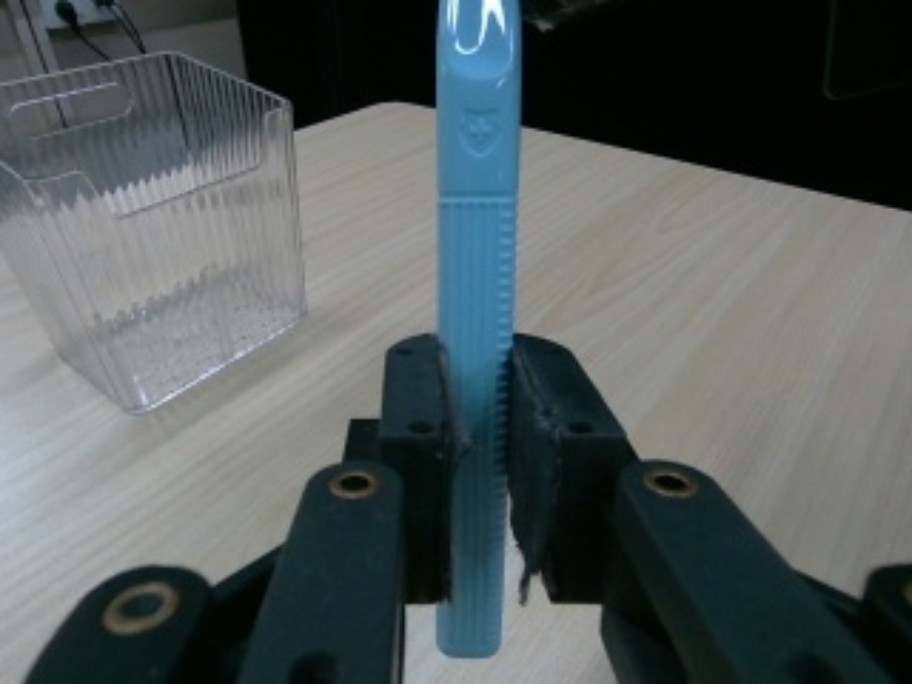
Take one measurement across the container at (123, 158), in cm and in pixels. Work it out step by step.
Physical size ≈ 14.1 cm
Opposite edges: (85, 70), (242, 355)
Size in the image = √((242 - 85)² + (355 - 70)²) = 325 px
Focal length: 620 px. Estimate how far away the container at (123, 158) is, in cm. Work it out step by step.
Depth = focal length × physical size / size in the image = 620 × 14.1 / 325 = 26.9 cm
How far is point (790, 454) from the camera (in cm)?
23.6
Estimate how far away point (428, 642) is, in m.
0.178
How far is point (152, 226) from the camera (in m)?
0.223
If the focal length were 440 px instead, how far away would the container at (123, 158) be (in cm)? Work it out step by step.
Depth = focal length × physical size / size in the image = 440 × 14.1 / 325 = 19.1 cm
